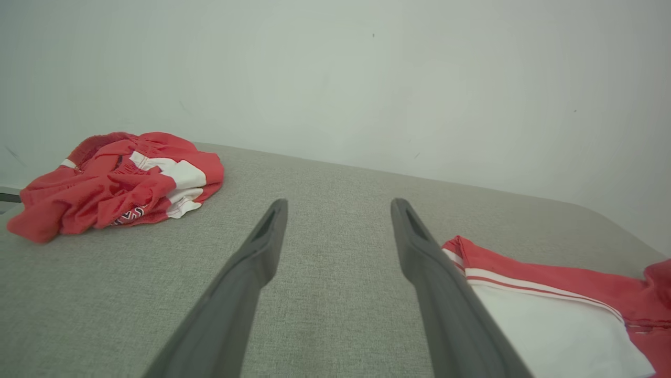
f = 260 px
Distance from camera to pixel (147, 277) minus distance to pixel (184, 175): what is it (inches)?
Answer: -2.8
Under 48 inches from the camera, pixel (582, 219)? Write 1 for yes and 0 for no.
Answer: 1
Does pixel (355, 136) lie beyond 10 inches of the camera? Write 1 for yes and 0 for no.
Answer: 1
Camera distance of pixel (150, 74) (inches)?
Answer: 21.5
